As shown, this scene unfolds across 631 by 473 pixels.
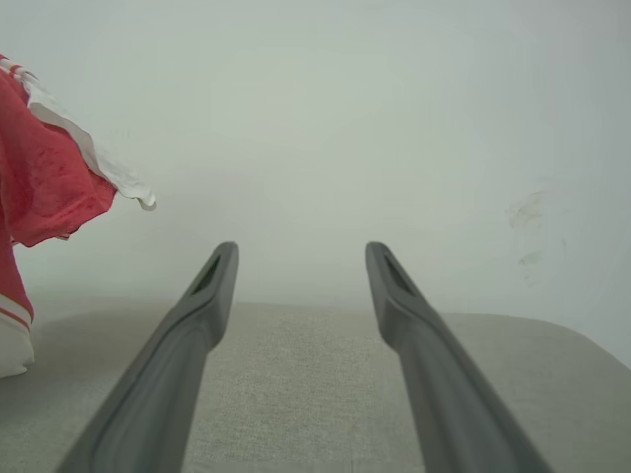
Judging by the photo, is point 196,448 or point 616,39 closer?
point 196,448

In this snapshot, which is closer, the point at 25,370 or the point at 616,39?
the point at 25,370

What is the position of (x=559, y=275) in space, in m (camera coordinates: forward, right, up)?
(0.620, 0.462, -0.074)

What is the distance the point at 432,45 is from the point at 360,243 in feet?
1.162

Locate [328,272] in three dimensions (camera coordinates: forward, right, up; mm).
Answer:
(647, 26, -73)

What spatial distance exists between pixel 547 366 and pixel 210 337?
1.365 feet

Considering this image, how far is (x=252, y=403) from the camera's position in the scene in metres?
0.291

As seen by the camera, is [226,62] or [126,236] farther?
[126,236]

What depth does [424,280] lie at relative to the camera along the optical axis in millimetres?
638

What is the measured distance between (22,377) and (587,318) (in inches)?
35.87

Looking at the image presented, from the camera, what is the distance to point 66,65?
55.2 cm

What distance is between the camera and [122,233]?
2.131ft

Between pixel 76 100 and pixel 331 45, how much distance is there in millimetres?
488

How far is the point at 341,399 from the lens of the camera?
11.82 inches

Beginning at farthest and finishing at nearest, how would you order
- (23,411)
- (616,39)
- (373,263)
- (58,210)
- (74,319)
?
(616,39), (74,319), (23,411), (58,210), (373,263)

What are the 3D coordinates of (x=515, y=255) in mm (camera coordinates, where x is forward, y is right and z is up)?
(612, 373, -35)

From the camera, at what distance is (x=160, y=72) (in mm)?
549

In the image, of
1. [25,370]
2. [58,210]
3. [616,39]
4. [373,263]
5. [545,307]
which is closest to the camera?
[373,263]

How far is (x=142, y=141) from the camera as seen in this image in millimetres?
588

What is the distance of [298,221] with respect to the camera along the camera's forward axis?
0.618 metres

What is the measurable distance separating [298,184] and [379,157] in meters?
0.154

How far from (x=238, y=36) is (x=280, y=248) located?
38.4 centimetres

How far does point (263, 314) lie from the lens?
45.1cm
